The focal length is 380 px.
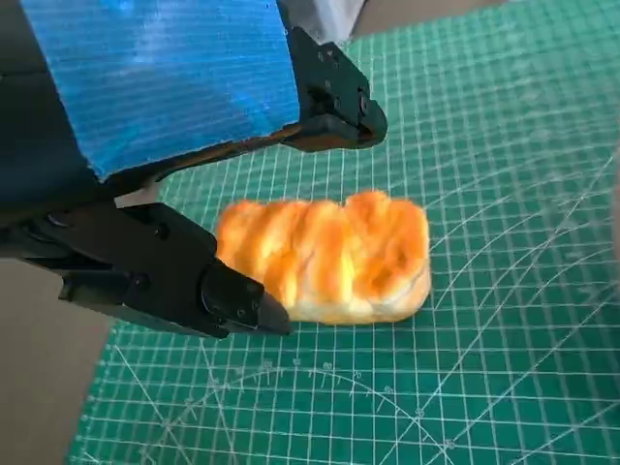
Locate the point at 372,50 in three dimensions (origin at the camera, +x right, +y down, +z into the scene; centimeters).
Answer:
(5.2, -14.9, 30.6)

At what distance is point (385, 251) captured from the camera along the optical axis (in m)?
0.175

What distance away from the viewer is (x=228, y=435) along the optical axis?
0.184 m

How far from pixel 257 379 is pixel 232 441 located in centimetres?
3.0

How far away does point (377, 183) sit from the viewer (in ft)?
0.771

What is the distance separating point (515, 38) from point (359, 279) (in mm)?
223

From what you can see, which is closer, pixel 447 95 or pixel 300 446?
pixel 300 446

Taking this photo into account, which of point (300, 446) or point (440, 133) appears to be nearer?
point (300, 446)

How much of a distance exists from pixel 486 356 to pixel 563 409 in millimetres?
33

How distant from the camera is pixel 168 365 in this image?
0.213 m

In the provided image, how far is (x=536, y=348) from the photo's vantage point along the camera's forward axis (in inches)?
6.47

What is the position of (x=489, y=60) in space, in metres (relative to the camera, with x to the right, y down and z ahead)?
(0.126, -0.122, 0.262)

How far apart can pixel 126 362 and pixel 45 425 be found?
0.057 metres

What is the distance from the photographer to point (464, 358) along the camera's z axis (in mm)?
171

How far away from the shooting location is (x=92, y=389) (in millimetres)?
220

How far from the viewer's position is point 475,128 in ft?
0.772

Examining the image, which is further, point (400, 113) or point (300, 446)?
point (400, 113)

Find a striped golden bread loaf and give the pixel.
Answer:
(329, 256)
